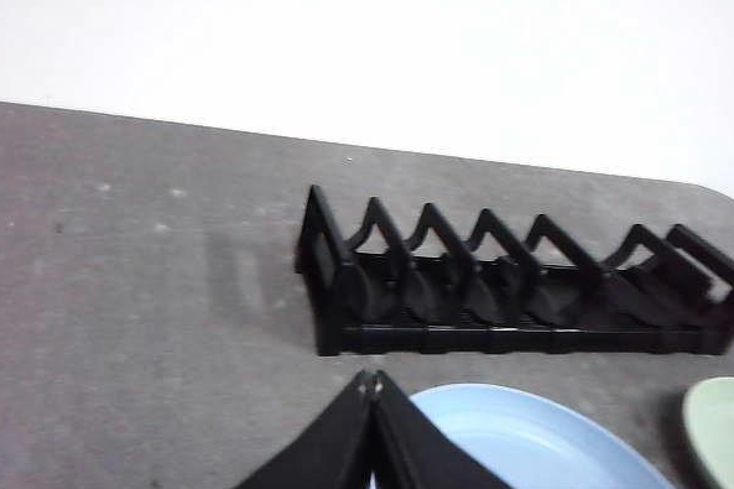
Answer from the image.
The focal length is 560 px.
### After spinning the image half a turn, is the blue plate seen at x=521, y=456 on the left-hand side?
yes

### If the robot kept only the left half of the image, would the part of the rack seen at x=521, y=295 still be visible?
no

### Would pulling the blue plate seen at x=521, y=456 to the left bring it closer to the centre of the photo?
yes

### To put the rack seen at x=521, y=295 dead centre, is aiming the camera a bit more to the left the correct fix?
no

